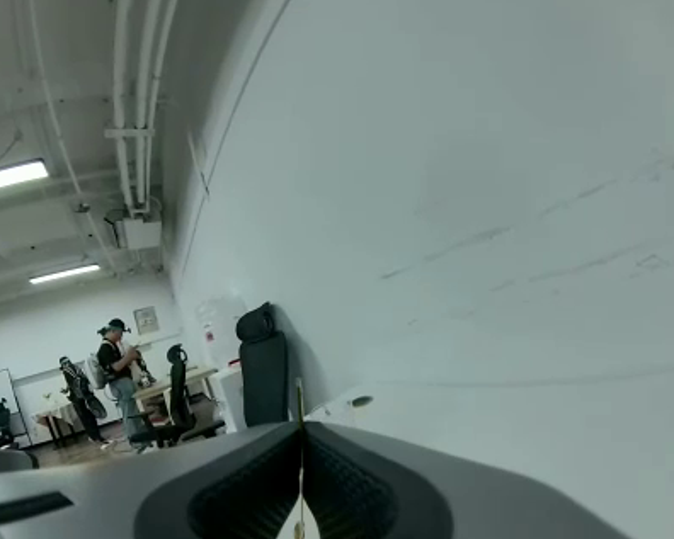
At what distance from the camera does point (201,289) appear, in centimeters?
252.0 cm
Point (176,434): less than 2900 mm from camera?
yes
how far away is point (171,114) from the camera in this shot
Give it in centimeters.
222.3 cm
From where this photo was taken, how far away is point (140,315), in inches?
164.7 in
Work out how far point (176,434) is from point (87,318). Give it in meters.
3.703 m
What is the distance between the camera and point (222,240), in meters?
1.695 m
